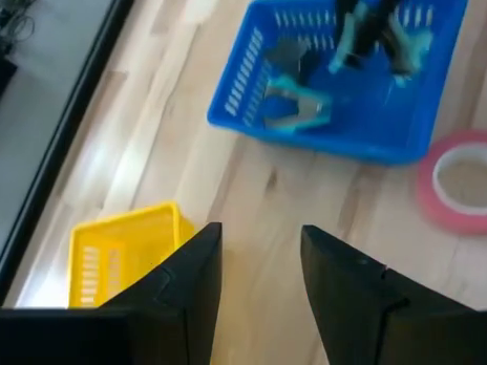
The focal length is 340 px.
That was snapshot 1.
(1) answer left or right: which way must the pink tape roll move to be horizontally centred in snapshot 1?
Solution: left
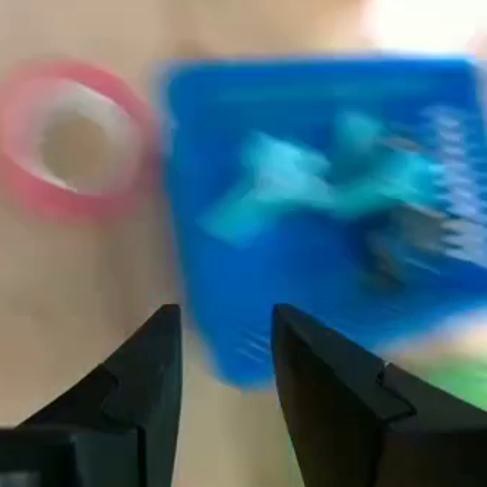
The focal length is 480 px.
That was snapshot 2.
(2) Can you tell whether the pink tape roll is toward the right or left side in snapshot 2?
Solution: left
